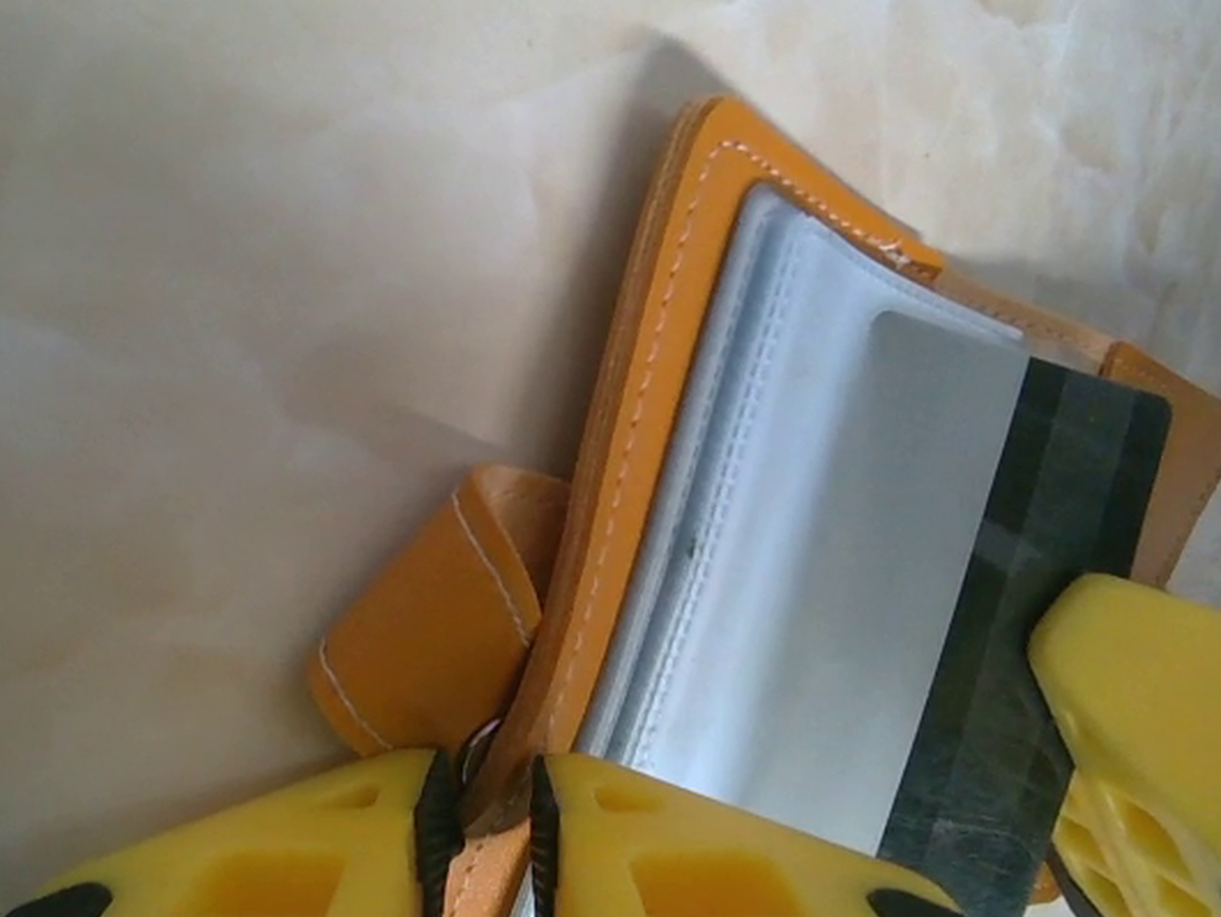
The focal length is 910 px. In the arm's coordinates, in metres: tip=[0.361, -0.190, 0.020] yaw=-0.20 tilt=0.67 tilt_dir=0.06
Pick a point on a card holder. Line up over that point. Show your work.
Card holder: pixel (648, 365)
Spot straight below the gripper: (490, 794)
Error right in the image ≈ 0.016 m
Error up in the image ≈ 0.043 m
Image right, in the arm's axes = (cos(yaw), sin(yaw)) = (cos(-0.20), sin(-0.20)) = (0.980, -0.199)
Image up, in the arm's axes = (-sin(yaw), cos(yaw)) = (0.199, 0.980)
Move = error right × image right + error up × image up = 0.016 × (0.980, -0.199) + 0.043 × (0.199, 0.980) = (0.024, 0.039) m
Goal = tip + move = (0.361, -0.190) + (0.024, 0.039) = (0.385, -0.151) m
Length of the move = √(0.024² + 0.039²) = 0.046 m
Lined up before the move (within 0.02 m)? 0.046 ≥ 0.02, so no
